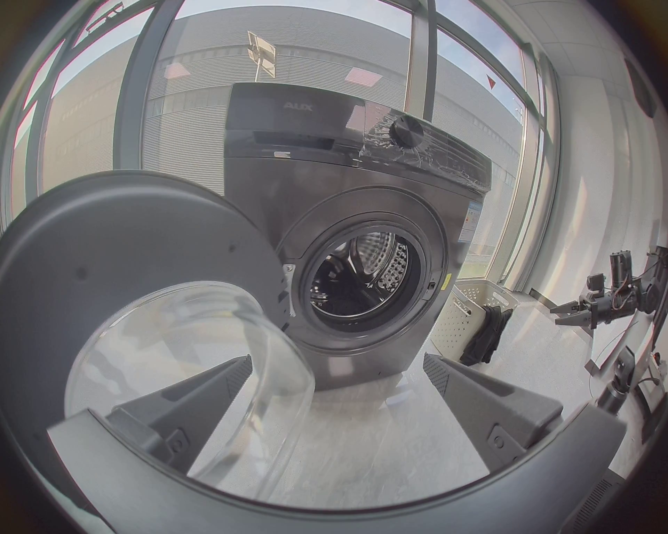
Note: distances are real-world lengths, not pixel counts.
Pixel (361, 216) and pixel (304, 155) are 14.8 centimetres apart.
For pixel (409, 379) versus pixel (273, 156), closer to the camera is pixel (273, 156).
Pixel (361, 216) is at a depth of 33.2 centimetres.
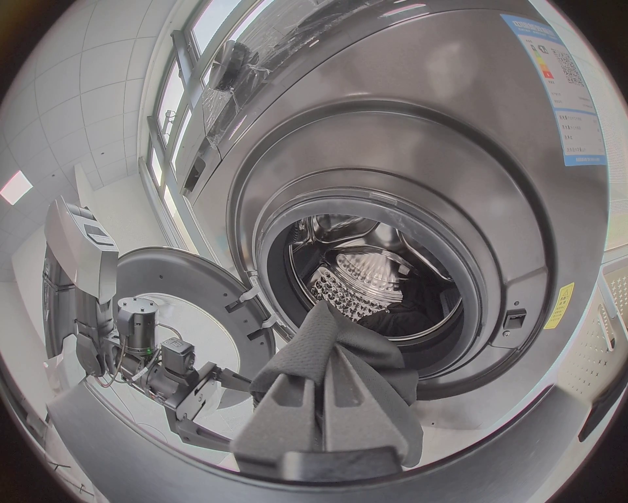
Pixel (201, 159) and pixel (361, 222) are 39.0 centimetres apart.
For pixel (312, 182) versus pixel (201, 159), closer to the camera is pixel (312, 182).
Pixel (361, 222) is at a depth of 44.9 centimetres.
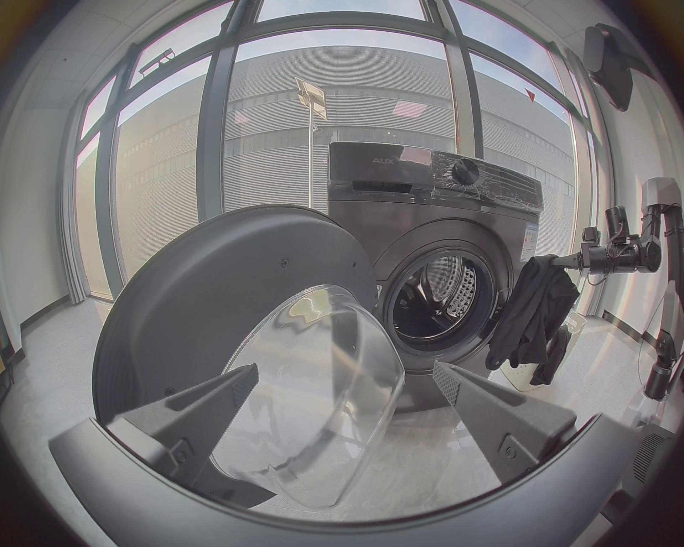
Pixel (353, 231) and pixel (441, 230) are 20.1 centimetres apart.
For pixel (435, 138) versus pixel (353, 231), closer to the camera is pixel (353, 231).
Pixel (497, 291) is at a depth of 42.6 centimetres.
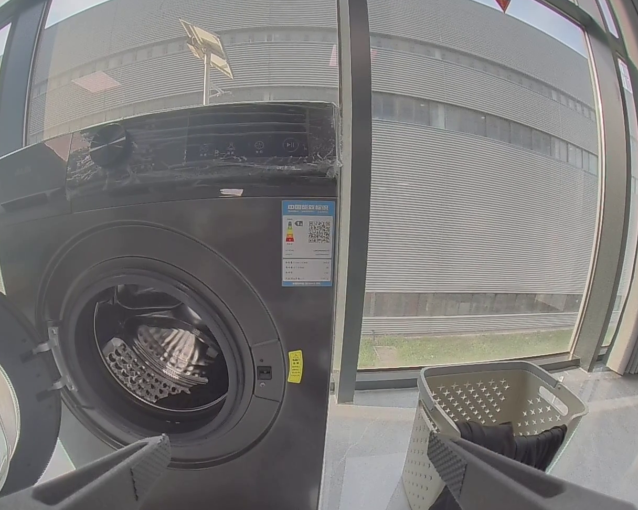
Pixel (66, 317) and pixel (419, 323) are 118.0 centimetres apart.
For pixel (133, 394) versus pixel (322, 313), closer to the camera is pixel (322, 313).
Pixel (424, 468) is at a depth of 48.3 centimetres.
